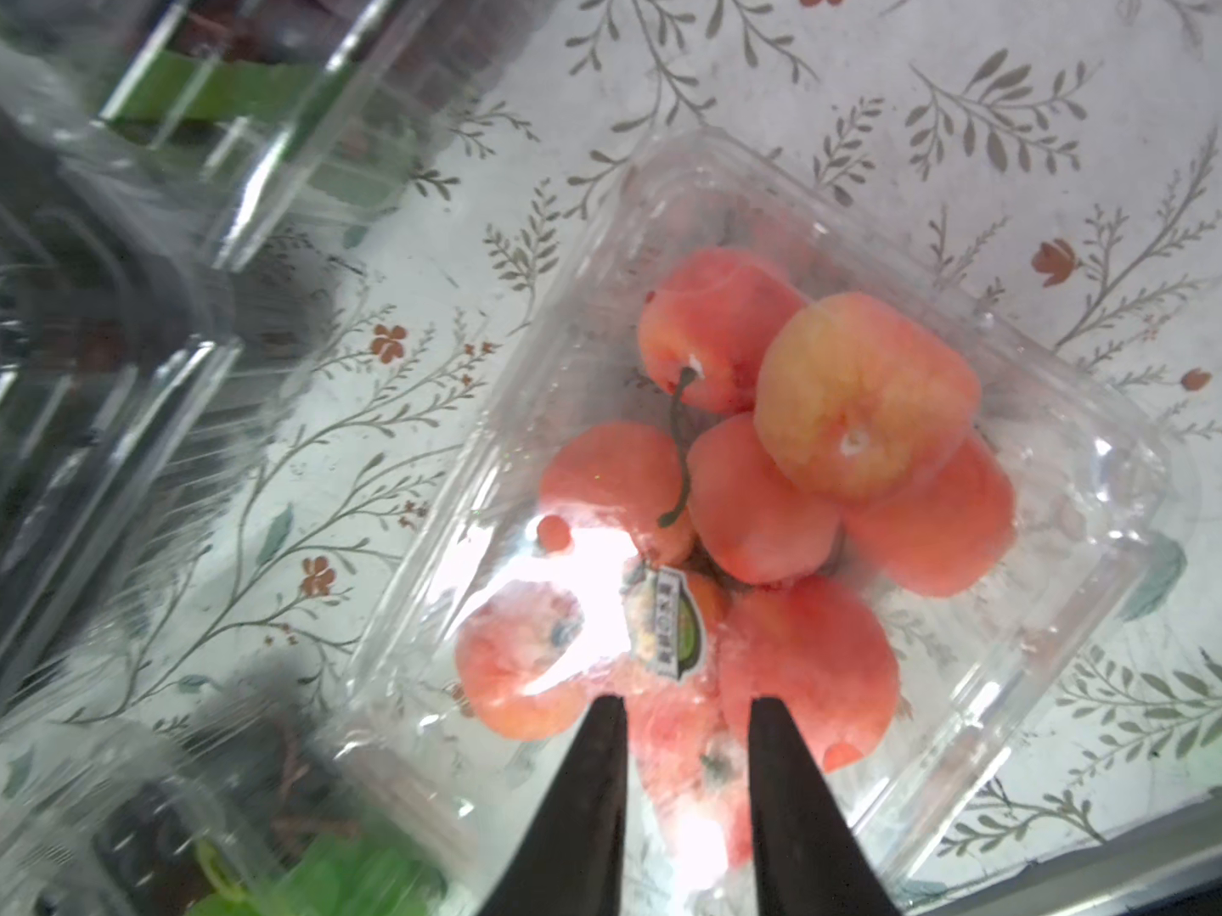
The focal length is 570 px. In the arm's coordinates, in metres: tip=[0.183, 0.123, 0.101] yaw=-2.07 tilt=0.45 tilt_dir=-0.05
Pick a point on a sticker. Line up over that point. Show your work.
Sticker: pixel (665, 628)
Going straight down, the gripper lands at: (733, 612)
Gap right in the image ≈ -0.016 m
Gap up in the image ≈ -0.004 m
Image right, in the arm's axes = (cos(yaw), sin(yaw)) = (cos(-2.07), sin(-2.07)) = (-0.479, -0.878)
Image up, in the arm's axes = (-sin(yaw), cos(yaw)) = (0.878, -0.479)
Move = gap right × image right + gap up × image up = -0.016 × (-0.479, -0.878) + (-0.004) × (0.878, -0.479) = (0.004, 0.016) m
Target = tip + move = (0.183, 0.123) + (0.004, 0.016) = (0.187, 0.139) m
Distance to move = √(0.004² + 0.016²) = 0.016 m
Already lined up (within 0.02 m)? 0.016 < 0.02, so yes
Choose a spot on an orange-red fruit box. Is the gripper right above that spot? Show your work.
Orange-red fruit box: pixel (1114, 473)
Going straight down, the gripper lands at: (733, 612)
Gap right in the image ≈ 0.106 m
Gap up in the image ≈ 0.028 m
Image right, in the arm's axes = (cos(yaw), sin(yaw)) = (cos(-2.07), sin(-2.07)) = (-0.479, -0.878)
Image up, in the arm's axes = (-sin(yaw), cos(yaw)) = (0.878, -0.479)
Move = gap right × image right + gap up × image up = 0.106 × (-0.479, -0.878) + 0.028 × (0.878, -0.479) = (-0.026, -0.106) m
Target = tip + move = (0.183, 0.123) + (-0.026, -0.106) = (0.157, 0.017) m
Distance to move = √((-0.026)² + (-0.106)²) = 0.109 m
Lined up (within 0.02 m)? 0.109 ≥ 0.02, so no
